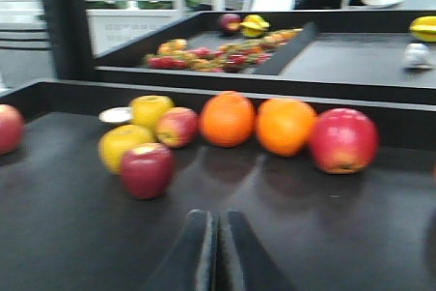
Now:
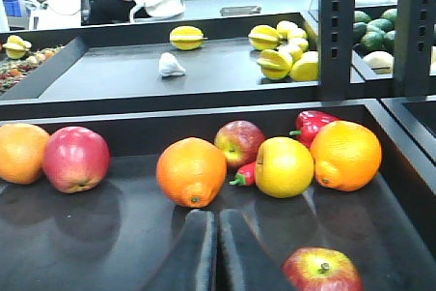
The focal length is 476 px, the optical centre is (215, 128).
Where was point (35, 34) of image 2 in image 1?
[272, 15]
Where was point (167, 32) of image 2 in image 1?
[406, 21]
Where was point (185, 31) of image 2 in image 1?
[431, 21]
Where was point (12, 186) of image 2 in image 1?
[272, 156]
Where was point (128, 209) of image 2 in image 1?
[396, 202]
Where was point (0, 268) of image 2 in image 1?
[279, 231]
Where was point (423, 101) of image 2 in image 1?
out of view
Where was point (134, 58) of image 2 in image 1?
[370, 46]
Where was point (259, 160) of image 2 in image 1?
out of view
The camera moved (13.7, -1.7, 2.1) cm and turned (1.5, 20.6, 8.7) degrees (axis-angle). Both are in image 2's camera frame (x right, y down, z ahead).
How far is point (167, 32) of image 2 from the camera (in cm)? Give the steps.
In image 1: (406, 21)
Lens distortion: small
With the camera's turn undone = (406, 21) rotated by (-1.5, -20.6, -8.7) degrees = (210, 28)
Disparity in x = 210 - 167 = 43 px
Pixels from centre = 210 - 215 = -5 px
Depth = (focal length * move right - pixels from centre * move ahead) / disparity = (476 * 13.7 - (-5) * 2.1) / 43 = (6521.2 - (-10.5)) / 43 = 6531.7 / 43 = 151.9 cm
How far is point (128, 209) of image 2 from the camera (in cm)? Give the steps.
In image 1: (396, 202)
Lens distortion: small
With the camera's turn undone = (396, 202) rotated by (-1.5, -20.6, -8.7) degrees = (227, 195)
Disparity in x = 227 - 128 = 99 px
Pixels from centre = 227 - 215 = 12 px
Depth = (focal length * move right - pixels from centre * move ahead) / disparity = (476 * 13.7 - 12 * 2.1) / 99 = (6521.2 - 25.2) / 99 = 6496 / 99 = 65.6 cm
